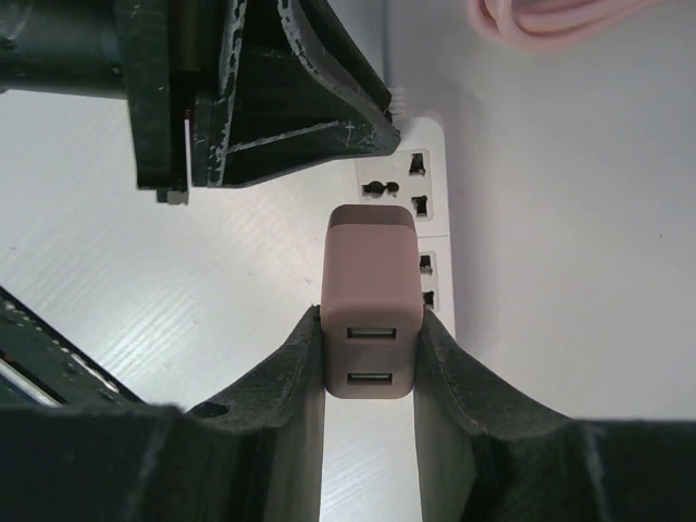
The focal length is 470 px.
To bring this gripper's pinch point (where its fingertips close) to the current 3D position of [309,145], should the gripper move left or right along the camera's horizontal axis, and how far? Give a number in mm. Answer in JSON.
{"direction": "left", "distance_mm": 23}

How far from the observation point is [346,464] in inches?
12.95

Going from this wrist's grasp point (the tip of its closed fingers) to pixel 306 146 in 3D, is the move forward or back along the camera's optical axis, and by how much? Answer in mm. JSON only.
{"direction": "forward", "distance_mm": 37}

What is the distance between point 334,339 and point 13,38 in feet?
0.349

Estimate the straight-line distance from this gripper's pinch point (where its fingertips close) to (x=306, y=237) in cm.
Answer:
12.4

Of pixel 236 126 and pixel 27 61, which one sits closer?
pixel 27 61

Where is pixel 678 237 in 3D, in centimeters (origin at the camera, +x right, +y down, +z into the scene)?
(17.0, -1.2, 23.0)

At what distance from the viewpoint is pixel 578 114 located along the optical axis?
0.216m

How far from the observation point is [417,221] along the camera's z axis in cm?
22.1

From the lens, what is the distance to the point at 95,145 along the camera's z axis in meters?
0.264

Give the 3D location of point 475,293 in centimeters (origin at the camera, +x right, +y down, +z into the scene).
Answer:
(7.2, 1.8, 26.1)

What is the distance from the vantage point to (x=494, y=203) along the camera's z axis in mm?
239

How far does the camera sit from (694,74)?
200mm

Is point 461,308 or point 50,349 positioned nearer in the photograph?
point 461,308

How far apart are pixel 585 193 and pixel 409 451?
0.659ft

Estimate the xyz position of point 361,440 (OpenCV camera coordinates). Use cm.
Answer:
(1.0, 12.2, 31.8)

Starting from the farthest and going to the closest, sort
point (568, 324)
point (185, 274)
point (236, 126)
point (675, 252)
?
point (185, 274) → point (568, 324) → point (675, 252) → point (236, 126)

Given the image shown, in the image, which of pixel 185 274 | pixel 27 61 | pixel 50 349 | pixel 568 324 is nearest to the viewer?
pixel 27 61

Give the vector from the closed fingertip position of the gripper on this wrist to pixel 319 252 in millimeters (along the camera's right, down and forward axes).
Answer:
(-24, -22, 118)

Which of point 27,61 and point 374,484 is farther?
point 374,484

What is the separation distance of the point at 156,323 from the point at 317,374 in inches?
9.62

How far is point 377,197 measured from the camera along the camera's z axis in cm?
22.2

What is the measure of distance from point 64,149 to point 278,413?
0.852 ft

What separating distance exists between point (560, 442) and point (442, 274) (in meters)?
0.195

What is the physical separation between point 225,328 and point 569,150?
0.222m

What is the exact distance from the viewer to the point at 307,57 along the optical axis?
13.2 cm

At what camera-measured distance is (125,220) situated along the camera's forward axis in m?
0.280
